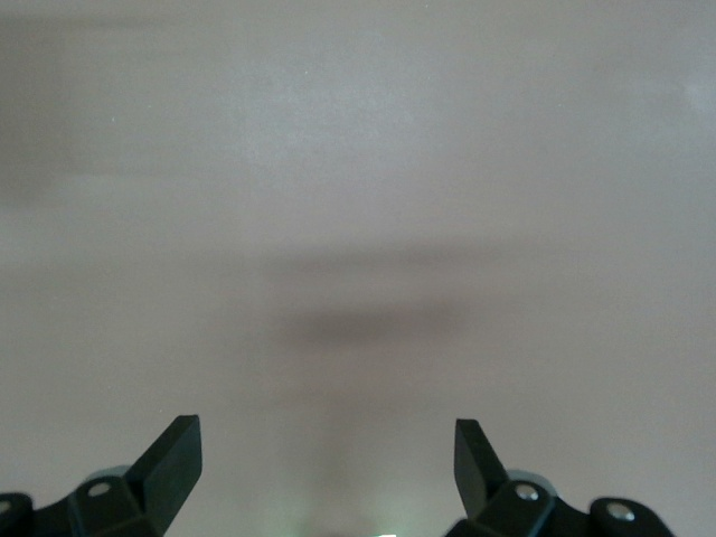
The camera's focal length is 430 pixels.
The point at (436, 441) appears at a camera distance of 0.63 metres.
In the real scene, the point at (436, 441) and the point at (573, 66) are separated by 0.53 metres, point to point.
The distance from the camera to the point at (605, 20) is 0.51 metres.
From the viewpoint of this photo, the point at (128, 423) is 0.61 metres away.
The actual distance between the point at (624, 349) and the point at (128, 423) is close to 0.71 metres.
